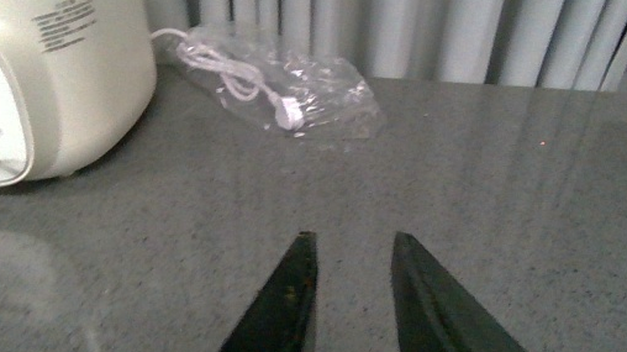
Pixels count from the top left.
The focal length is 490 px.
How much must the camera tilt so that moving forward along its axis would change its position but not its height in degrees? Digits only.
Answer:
37
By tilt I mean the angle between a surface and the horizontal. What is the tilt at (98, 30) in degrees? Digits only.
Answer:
89
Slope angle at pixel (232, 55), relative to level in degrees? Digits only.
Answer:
39
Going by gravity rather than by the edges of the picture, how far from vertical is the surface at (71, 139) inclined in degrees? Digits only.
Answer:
5
